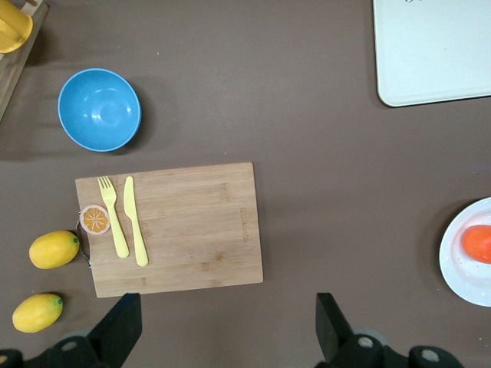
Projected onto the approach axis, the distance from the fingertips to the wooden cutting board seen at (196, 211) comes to forty centimetres.
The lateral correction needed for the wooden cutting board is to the left.
